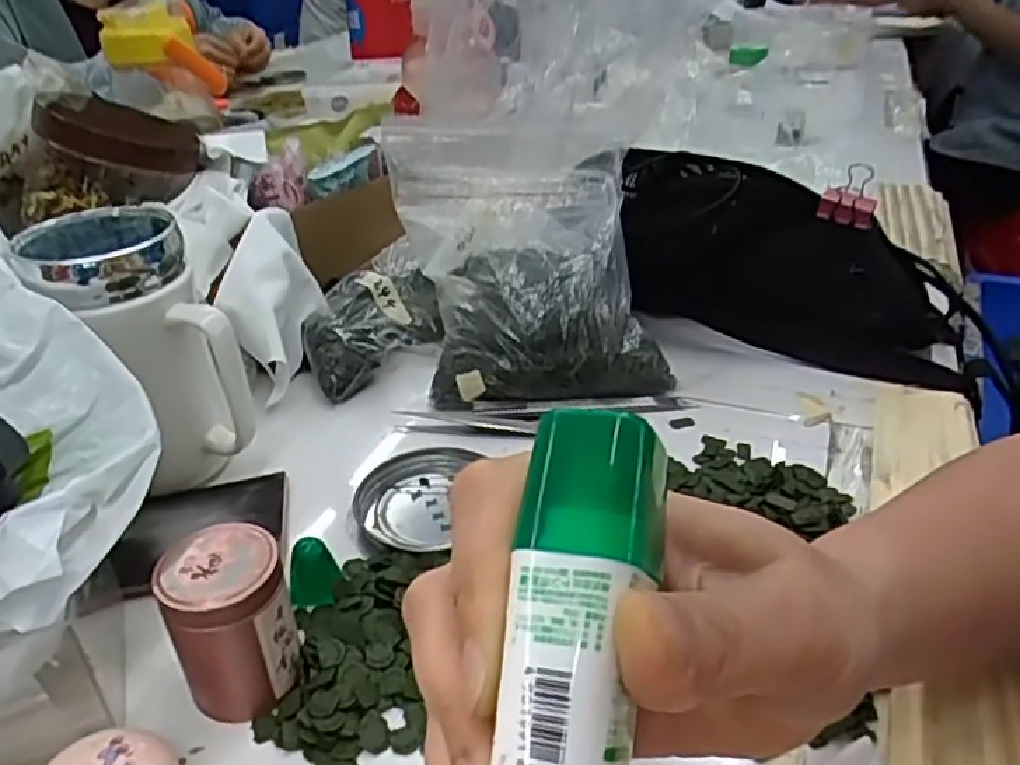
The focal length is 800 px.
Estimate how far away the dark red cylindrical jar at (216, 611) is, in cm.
31.2
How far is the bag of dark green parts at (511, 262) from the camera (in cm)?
50.8
